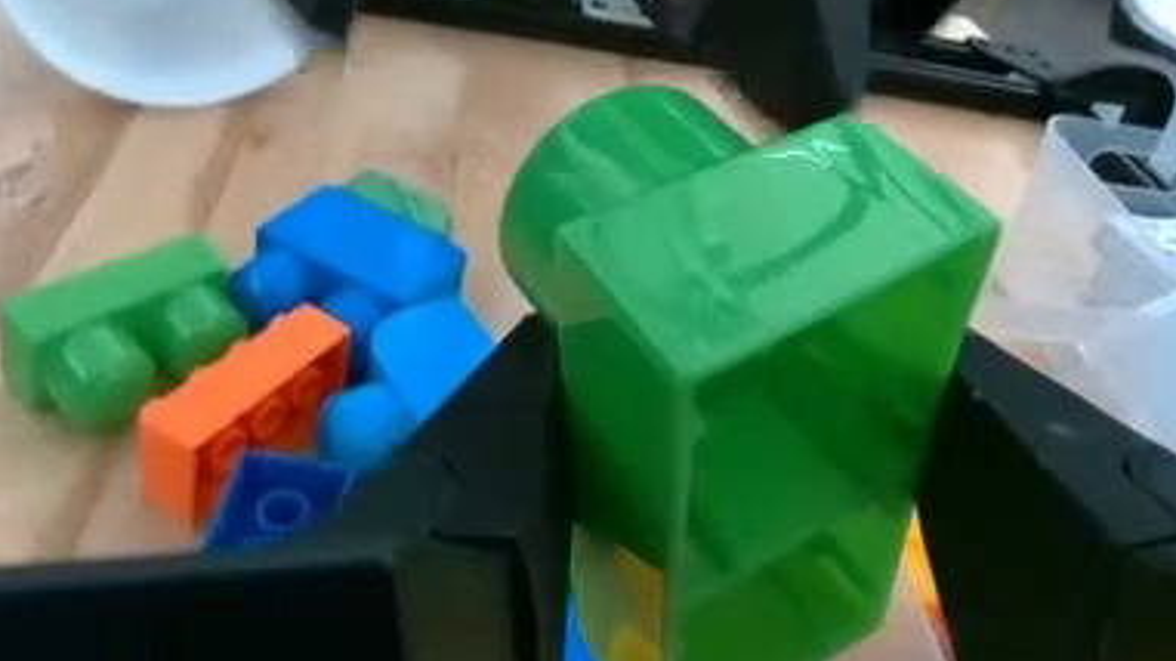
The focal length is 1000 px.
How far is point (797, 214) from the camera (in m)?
0.081
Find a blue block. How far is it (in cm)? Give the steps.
Position in the image: (347, 257)
Edges: (253, 257), (460, 251)
Span in pixels = sqrt((460 - 253)^2 + (257 - 251)^2) = 207 px
Actual span: about 6.9 cm
Depth = focal length * actual span / span in pixels = 1000 * 6.9 / 207 = 33.3 cm
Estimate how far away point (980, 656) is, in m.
0.086
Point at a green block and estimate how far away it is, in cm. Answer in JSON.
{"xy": [115, 328], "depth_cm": 29.3}
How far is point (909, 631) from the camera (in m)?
0.294
